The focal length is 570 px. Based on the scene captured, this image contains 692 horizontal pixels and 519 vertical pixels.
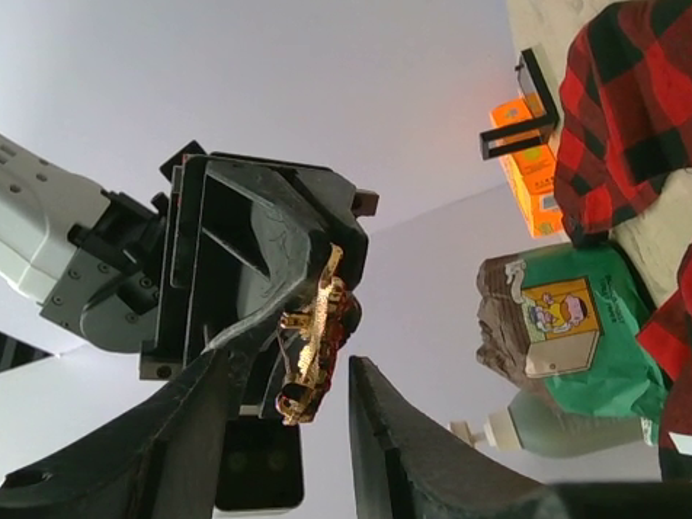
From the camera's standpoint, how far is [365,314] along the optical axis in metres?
0.848

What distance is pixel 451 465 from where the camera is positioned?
0.254ft

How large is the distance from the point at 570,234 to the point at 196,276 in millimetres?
401

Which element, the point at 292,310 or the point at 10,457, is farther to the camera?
the point at 10,457

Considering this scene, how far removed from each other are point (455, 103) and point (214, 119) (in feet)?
1.031

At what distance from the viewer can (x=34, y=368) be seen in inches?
41.22

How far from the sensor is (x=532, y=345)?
49.5 centimetres

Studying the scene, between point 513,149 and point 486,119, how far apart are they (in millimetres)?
179

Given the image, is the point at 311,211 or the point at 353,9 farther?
the point at 353,9

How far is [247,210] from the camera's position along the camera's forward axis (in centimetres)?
19.9

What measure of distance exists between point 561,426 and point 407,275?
1.141 feet

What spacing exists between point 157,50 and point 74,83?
11.2cm

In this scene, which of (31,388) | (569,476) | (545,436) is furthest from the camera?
(31,388)

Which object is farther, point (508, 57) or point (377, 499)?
point (508, 57)

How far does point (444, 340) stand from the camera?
0.777m

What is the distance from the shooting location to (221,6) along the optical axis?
2.000 ft

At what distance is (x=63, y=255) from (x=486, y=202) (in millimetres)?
701

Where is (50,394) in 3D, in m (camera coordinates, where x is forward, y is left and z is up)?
(0.992, 0.537, -0.245)

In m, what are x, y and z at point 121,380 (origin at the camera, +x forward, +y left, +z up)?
(0.952, 0.387, -0.208)

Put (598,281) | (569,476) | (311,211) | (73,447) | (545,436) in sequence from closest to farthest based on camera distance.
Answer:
(73,447), (311,211), (598,281), (545,436), (569,476)

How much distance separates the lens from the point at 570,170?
1.650 feet

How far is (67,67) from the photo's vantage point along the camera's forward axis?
0.637 meters

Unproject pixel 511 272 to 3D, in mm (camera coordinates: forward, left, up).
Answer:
(527, -151, -12)
